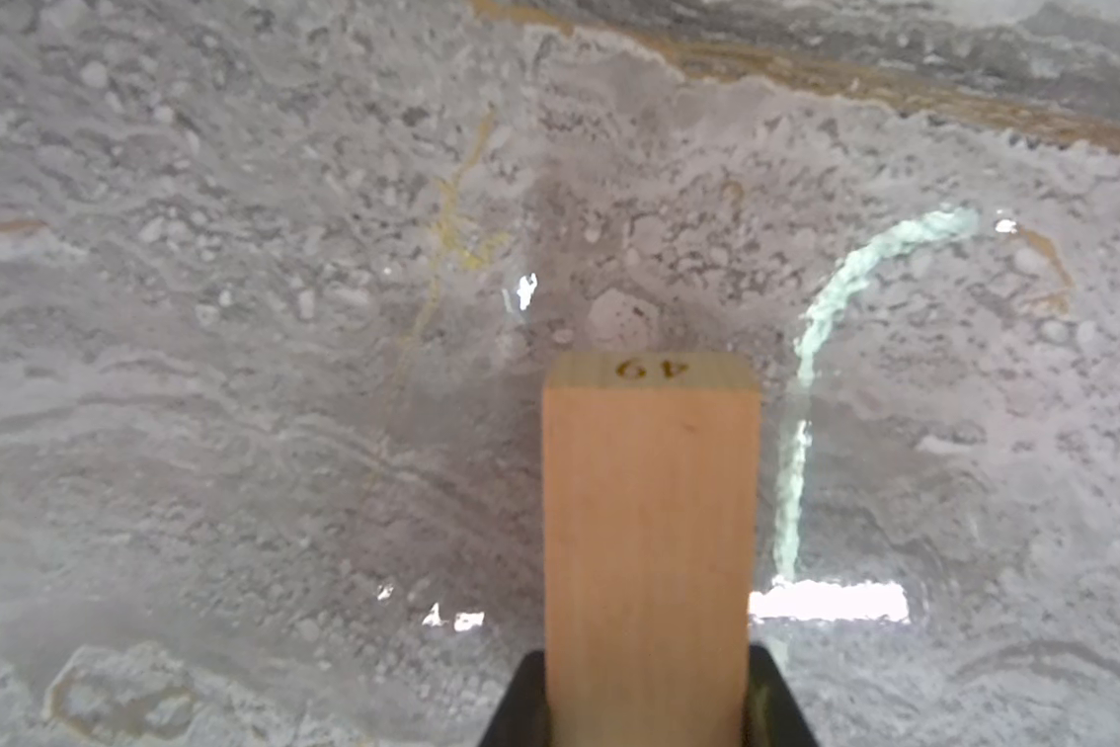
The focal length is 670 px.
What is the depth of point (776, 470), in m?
0.102
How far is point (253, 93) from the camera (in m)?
0.089
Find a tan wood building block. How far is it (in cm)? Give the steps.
Location: (650, 421)
Edge pixels: (546, 628), (746, 628)
Span in the image = 746 - 546 = 200 px
Physical span ≈ 2.4 cm
Distance from the camera = focal length * physical span / span in the image = 670 * 2.4 / 200 = 8.0 cm
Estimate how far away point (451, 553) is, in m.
0.101
